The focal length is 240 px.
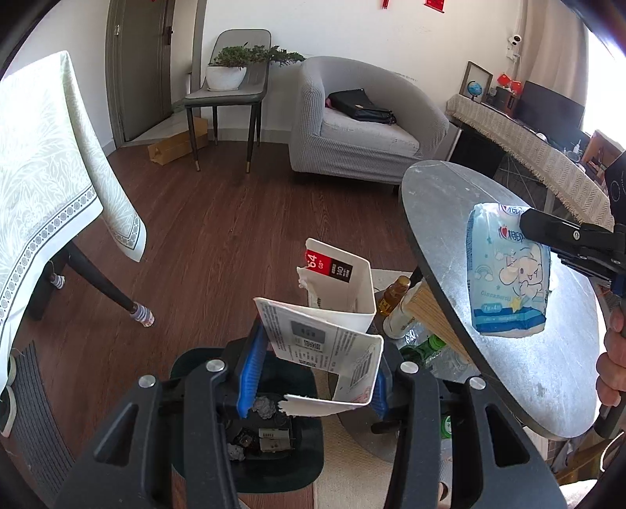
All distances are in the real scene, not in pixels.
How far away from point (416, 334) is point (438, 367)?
0.199m

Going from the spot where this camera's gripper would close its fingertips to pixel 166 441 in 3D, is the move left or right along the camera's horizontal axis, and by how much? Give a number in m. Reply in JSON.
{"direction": "left", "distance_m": 0.044}

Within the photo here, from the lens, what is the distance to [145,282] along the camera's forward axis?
0.683 m

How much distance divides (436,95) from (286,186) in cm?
125.7

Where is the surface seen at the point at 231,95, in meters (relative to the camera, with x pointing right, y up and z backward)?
(-0.375, 0.771, -0.897)

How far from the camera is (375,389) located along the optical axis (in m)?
0.073

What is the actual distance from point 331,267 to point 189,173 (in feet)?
4.413

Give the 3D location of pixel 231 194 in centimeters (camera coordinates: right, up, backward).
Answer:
(-37.6, 30.9, -106.5)

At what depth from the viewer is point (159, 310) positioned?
0.630 m

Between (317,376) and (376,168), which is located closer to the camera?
(317,376)

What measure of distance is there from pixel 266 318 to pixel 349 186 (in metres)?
1.255

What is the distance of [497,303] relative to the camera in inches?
3.86

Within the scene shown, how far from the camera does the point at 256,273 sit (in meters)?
0.783

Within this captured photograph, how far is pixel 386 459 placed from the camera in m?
0.345

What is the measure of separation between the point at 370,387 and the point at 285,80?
1.605m

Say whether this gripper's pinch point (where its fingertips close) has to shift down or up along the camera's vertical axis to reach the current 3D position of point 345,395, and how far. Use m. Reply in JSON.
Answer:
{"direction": "down", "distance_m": 0.023}

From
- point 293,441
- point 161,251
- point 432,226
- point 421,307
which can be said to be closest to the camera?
point 432,226

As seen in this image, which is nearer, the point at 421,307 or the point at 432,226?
the point at 432,226

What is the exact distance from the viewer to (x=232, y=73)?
0.882 m

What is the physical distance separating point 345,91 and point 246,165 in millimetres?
714

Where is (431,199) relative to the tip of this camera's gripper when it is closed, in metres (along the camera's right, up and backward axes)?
(0.137, 0.102, -0.112)

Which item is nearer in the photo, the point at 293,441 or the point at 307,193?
the point at 293,441

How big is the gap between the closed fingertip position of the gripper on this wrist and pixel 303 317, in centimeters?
4.9

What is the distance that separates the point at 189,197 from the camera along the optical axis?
101.4 centimetres

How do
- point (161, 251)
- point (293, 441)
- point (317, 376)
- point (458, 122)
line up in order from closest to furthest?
point (293, 441), point (317, 376), point (161, 251), point (458, 122)

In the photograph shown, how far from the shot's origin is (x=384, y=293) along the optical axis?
56.1 centimetres

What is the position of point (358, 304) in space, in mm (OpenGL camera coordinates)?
(21, -20, -105)
